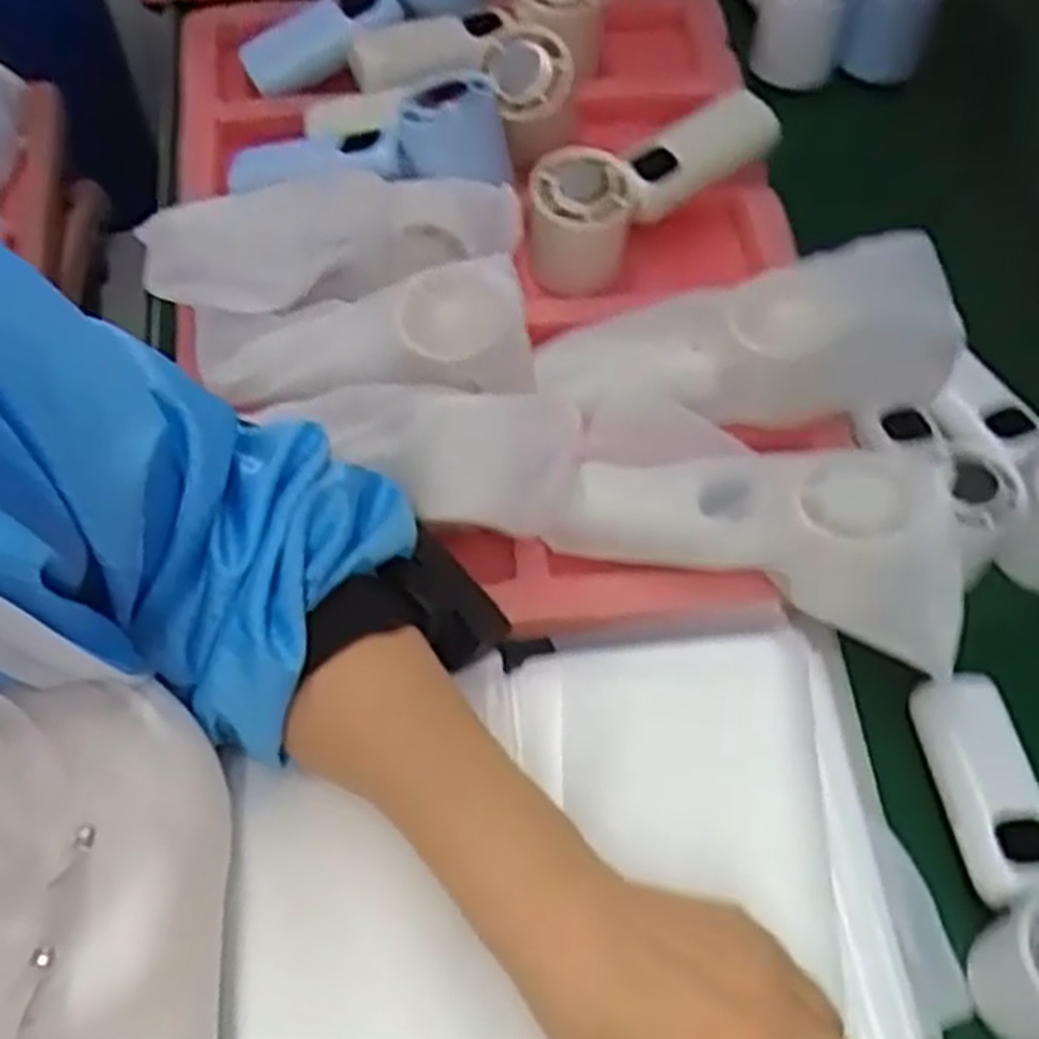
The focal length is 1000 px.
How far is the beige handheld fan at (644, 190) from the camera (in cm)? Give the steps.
Edges: (532, 273), (752, 91)
Actual size ≈ 15.8 cm
Size in pixels = √((752 - 532)² + (273 - 91)²) = 286 px
Depth = focal length × actual size / size in pixels = 1000 × 15.8 / 286 = 55.2 cm
